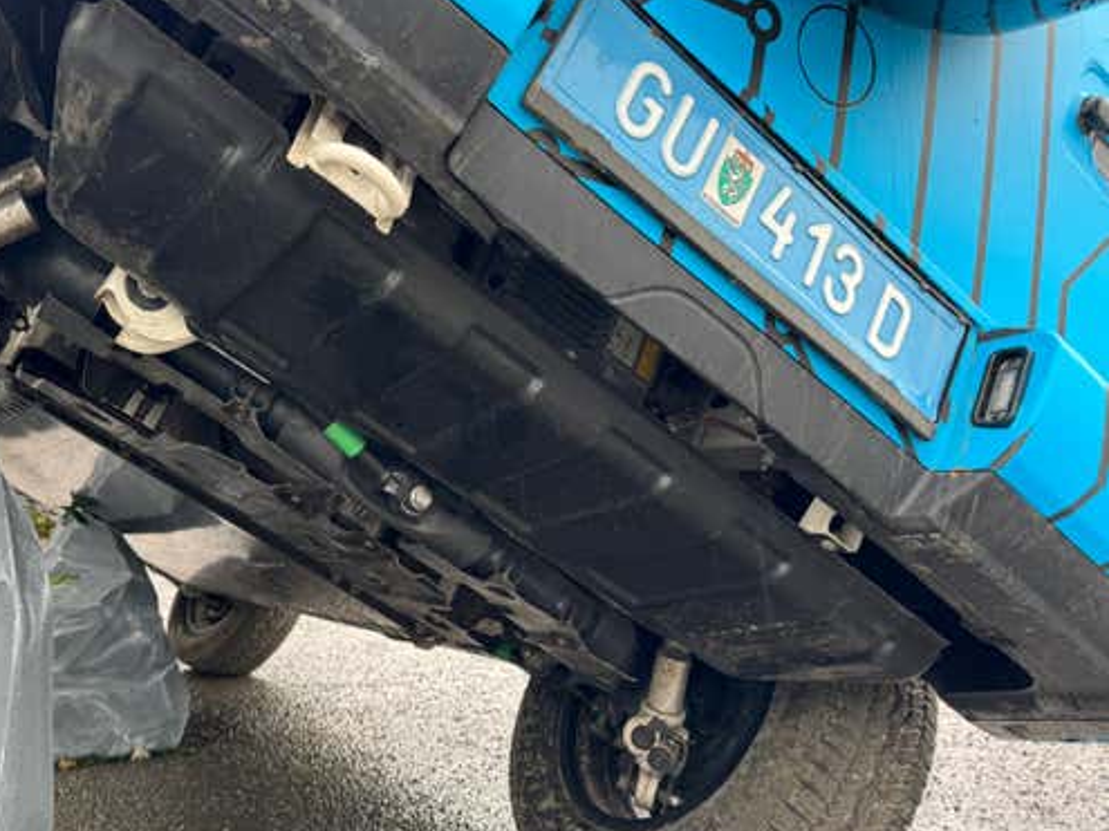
How long do you think the blue and yellow license plate badge is?
Answer: Measured along its longest side, the blue and yellow license plate badge is about 0.50 meters.
Who's farther from the camera here, the wheel at pixel (x=727, y=809) or the blue and yellow license plate badge?
Answer: When the wheel at pixel (x=727, y=809) and the blue and yellow license plate badge are compared by camera distance, the farther is the wheel.
